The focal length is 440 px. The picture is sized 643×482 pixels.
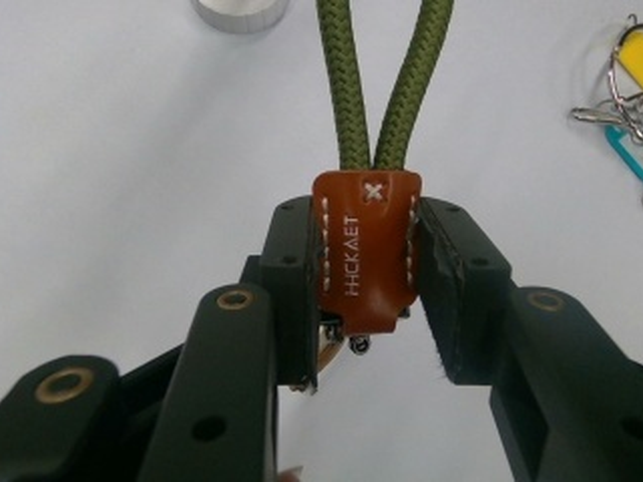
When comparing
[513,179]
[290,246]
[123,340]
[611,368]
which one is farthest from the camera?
[513,179]

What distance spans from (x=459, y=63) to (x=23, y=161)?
0.26 metres

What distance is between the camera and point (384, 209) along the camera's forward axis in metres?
0.10

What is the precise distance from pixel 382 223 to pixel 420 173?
6.40 inches

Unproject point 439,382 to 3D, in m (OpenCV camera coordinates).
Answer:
(0.064, 0.077, 0.234)

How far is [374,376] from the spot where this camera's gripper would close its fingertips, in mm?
148

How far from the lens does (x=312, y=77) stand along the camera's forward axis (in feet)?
0.85

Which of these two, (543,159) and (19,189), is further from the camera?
(543,159)

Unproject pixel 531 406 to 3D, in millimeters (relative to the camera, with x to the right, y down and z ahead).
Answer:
(34, 27, 68)

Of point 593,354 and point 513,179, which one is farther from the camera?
point 513,179

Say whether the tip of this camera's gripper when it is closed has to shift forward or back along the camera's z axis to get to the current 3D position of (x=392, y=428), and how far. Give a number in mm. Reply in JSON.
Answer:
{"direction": "forward", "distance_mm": 121}

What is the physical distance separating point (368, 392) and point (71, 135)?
21.4 centimetres

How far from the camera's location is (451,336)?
0.272 ft

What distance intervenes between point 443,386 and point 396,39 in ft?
0.68

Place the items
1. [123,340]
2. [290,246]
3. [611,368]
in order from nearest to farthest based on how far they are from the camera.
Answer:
[611,368] → [290,246] → [123,340]

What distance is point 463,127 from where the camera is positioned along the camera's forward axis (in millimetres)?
260

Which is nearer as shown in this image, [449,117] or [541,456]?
[541,456]

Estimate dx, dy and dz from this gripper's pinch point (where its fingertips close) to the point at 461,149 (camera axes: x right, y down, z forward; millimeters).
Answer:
(74, -50, 150)

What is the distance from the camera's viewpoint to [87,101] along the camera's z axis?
24.8 centimetres

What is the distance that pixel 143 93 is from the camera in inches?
9.89

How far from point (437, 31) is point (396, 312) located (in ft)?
0.22

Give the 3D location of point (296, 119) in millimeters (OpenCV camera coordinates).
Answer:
(-14, -71, 254)

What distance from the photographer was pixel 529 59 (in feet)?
0.89

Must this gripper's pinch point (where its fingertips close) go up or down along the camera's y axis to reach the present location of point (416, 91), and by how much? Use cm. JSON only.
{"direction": "up", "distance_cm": 3.2}

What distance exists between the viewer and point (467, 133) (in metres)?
0.26

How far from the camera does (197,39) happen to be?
0.26 metres

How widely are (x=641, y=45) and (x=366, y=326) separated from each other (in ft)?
0.96
